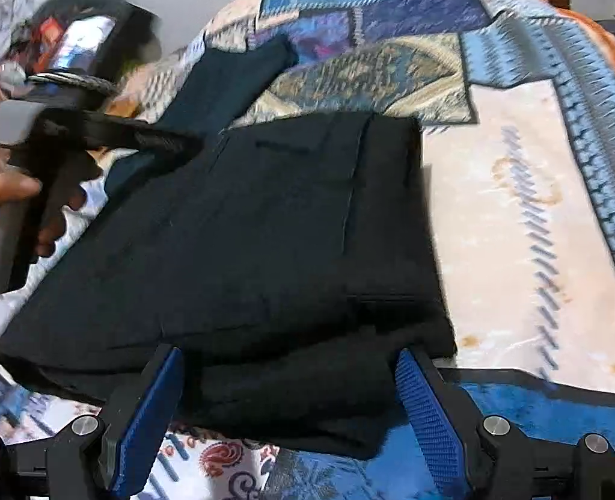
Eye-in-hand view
Input: distance the surface at column 491, row 123 and the surface at column 553, row 285
Report lengths in millimeters.
Output: approximately 172mm
Input: distance the surface at column 567, row 269 and the surface at column 351, row 69
Report lengths in millimeters.
Output: approximately 301mm
Input: distance the surface at column 571, row 88 and the surface at column 429, row 378
Report lengths in millimeters.
Output: approximately 349mm
Input: Is the surface at column 553, row 285 less than 90mm from the camera?
Output: no
Input: I want to know how far the surface at column 224, row 395 is from the camera. Report lengths in millimeters.
Output: approximately 120mm
Input: For the surface at column 429, row 378 and the surface at column 491, row 123, whose distance to the camera is larger?
Output: the surface at column 491, row 123
Input: From the camera, how far is the surface at column 351, row 69? Report lengths in millimeters.
Output: approximately 367mm
Input: Camera-to-surface at column 571, row 88 range? Report lengths in millimeters.
Output: approximately 271mm
